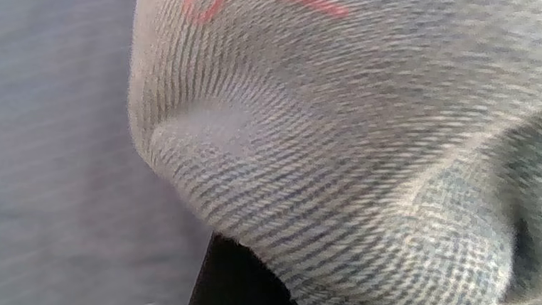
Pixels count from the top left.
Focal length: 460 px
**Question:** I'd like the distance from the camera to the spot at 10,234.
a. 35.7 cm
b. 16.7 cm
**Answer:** b. 16.7 cm

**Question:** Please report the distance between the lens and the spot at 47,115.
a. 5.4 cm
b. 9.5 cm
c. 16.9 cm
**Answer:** c. 16.9 cm

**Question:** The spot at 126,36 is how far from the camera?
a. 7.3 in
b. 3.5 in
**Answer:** a. 7.3 in

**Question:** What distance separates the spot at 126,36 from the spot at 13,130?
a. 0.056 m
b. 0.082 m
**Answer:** a. 0.056 m

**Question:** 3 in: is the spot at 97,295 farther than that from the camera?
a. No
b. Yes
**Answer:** b. Yes

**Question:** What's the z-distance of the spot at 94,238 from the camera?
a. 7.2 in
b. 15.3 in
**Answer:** a. 7.2 in

